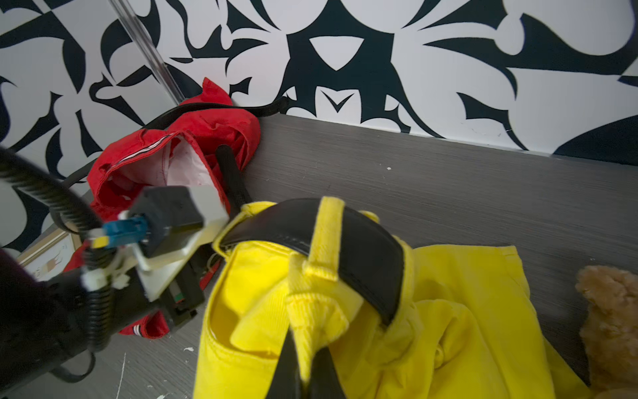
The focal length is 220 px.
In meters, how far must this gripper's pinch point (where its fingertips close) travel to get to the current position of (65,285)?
0.186

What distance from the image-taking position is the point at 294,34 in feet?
1.589

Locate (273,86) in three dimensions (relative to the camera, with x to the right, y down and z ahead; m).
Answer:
(-0.094, -0.290, 0.606)

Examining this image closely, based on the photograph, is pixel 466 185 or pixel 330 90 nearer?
pixel 466 185

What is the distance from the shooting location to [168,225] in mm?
135

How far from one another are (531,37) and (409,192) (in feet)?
0.869

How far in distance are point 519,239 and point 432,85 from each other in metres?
0.290

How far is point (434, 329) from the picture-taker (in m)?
0.249

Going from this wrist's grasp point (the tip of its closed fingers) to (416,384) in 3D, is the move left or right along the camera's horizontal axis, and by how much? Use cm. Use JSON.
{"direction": "right", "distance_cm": 11.1}

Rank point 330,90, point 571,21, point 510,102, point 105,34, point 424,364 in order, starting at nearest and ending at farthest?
point 424,364 → point 571,21 → point 510,102 → point 330,90 → point 105,34

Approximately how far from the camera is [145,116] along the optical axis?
2.383ft

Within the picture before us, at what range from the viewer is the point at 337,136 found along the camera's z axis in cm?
55.0

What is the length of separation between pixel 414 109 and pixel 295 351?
0.518m

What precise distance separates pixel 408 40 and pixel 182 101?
720mm

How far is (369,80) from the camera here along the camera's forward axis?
479 millimetres

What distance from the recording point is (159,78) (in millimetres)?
726

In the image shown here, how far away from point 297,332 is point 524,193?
0.487 metres

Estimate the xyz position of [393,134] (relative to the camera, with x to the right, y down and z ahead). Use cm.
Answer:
(19.9, -14.3, 51.6)

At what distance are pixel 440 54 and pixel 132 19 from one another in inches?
31.22

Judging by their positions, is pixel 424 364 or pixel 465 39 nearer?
pixel 424 364

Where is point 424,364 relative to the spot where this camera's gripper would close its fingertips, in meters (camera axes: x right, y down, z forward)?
(0.121, 0.109, 0.138)

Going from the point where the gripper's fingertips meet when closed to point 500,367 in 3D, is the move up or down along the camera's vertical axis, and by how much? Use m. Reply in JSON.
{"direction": "down", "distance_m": 0.121}

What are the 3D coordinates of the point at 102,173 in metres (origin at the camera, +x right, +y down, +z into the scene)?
(-0.342, -0.043, 0.372)

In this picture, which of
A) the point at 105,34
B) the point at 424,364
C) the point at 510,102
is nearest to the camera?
the point at 424,364

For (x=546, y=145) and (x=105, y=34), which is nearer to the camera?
(x=546, y=145)

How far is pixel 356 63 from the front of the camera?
0.468 m

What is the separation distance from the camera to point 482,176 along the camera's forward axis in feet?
1.356
